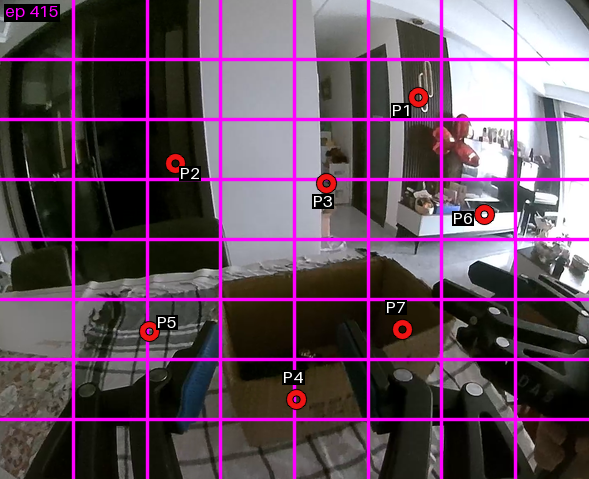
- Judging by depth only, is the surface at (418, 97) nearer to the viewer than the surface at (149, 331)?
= No
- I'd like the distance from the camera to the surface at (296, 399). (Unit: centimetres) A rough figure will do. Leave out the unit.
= 18
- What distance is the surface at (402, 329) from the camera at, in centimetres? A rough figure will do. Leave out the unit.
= 31
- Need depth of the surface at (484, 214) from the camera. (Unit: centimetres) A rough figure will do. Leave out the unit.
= 222
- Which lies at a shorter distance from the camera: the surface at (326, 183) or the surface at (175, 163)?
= surface at (175, 163)
